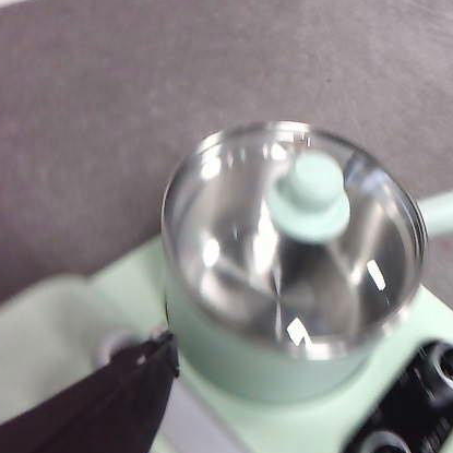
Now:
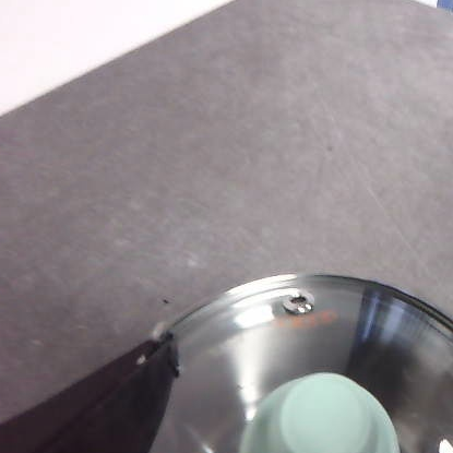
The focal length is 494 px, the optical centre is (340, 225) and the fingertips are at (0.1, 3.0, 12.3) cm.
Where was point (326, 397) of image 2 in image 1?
[320, 168]
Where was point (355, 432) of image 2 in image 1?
[332, 186]
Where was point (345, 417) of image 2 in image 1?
[329, 178]
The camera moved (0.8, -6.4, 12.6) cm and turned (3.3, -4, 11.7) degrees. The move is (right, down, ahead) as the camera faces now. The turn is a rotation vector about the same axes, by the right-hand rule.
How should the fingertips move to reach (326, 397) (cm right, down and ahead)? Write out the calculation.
Match in image 1: (320, 168)
Lens distortion: small
With the camera's turn undone = (320, 168) rotated by (-3.3, 4, -11.7) degrees = (346, 198)
Parallax in y = 198 - 397 = -199 px
Pixels from centre = 198 - 225 = -27 px
Depth = (focal length · move down - pixels from centre · move ahead) / parallax = (494 · (-6.4) - (-27) · 12.6) / (-199) = (-3161.6 - (-340.2)) / (-199) = -2821.4 / (-199) = 14.2 cm
Right of the camera = (x - centre x) · depth / focal length = (326 - 340) · 14.2 / 494 = -0.4 cm
Down from the camera = (y - centre y) · depth / focal length = (397 - 225) · 14.2 / 494 = 4.9 cm
Offset = (right, down, depth) - fingertips = (-0.4, 4.9, 14.2) - (0.1, 3.0, 12.3) = (-0.5, 1.9, 1.9) cm
Between the fingers? no
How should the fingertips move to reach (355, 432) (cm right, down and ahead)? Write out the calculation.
Match in image 1: (332, 186)
Lens distortion: small
With the camera's turn undone = (332, 186) rotated by (-3.3, 4, -11.7) degrees = (361, 213)
Parallax in y = 213 - 432 = -219 px
Pixels from centre = 213 - 225 = -12 px
Depth = (focal length · move down - pixels from centre · move ahead) / parallax = (494 · (-6.4) - (-12) · 12.6) / (-219) = (-3161.6 - (-151.2)) / (-219) = -3010.4 / (-219) = 13.7 cm
Right of the camera = (x - centre x) · depth / focal length = (355 - 340) · 13.7 / 494 = 0.4 cm
Down from the camera = (y - centre y) · depth / focal length = (432 - 225) · 13.7 / 494 = 5.7 cm
Offset = (right, down, depth) - fingertips = (0.4, 5.7, 13.7) - (0.1, 3.0, 12.3) = (0.3, 2.7, 1.4) cm
Between the fingers? no
